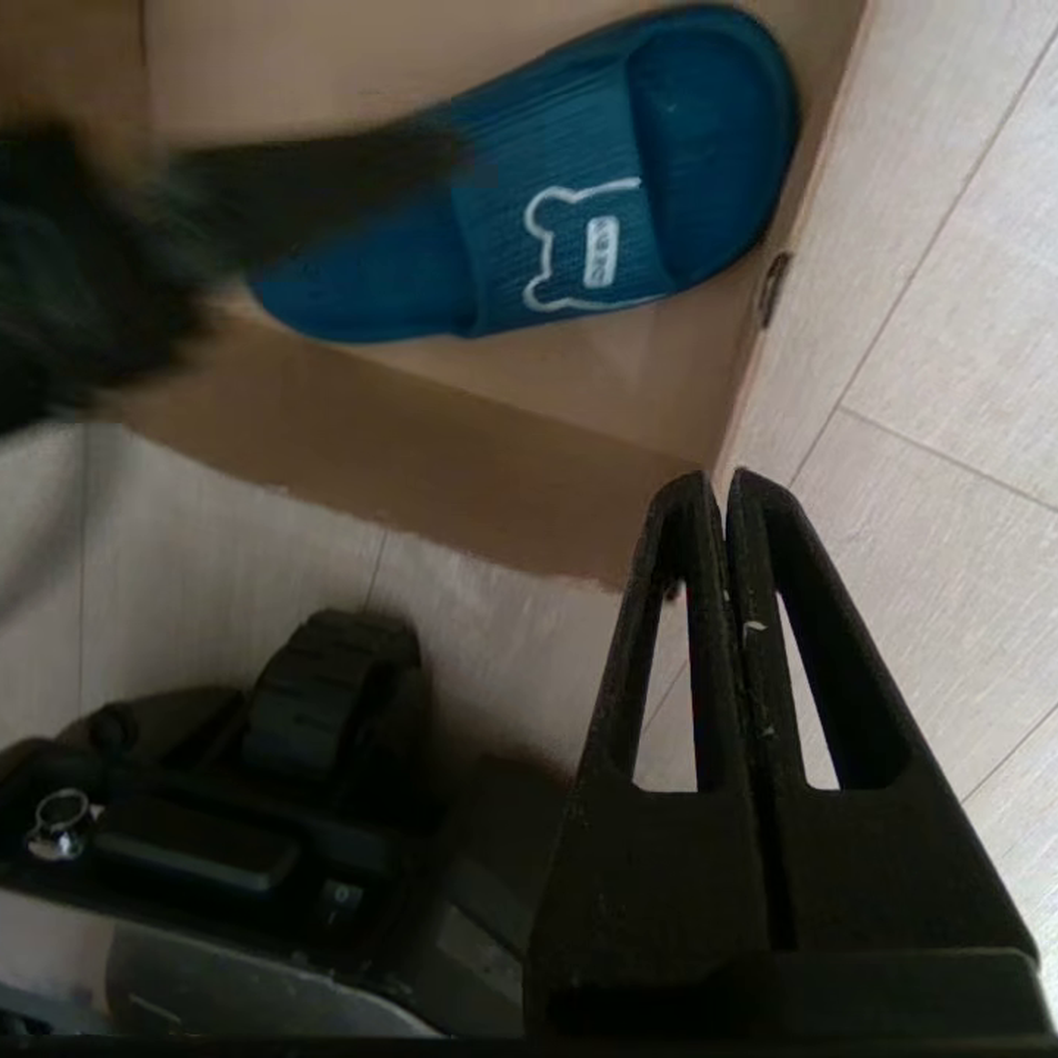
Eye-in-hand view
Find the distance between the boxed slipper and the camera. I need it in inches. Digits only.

15.1

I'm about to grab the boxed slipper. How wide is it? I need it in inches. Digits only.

4.0

